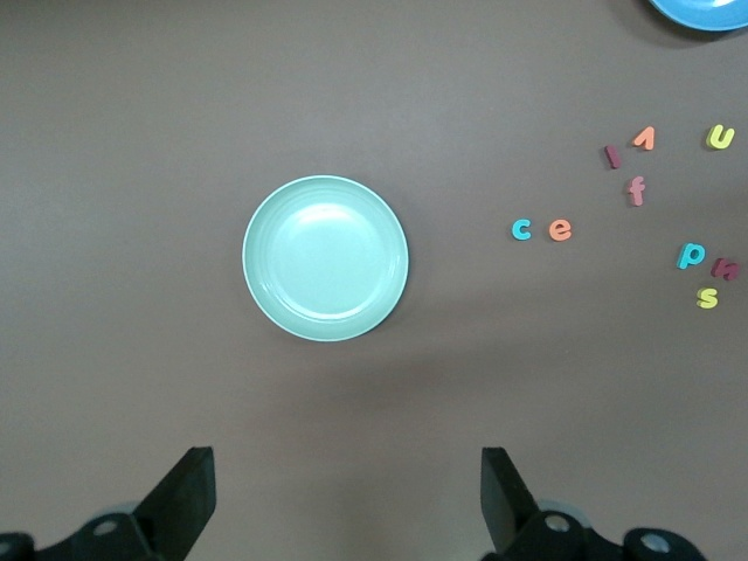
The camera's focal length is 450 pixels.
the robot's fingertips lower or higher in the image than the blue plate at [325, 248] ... lower
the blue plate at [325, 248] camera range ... 55.1 centimeters
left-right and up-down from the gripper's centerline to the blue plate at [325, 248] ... 5.4 centimeters to the left / 7.3 centimeters up
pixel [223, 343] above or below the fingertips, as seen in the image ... above
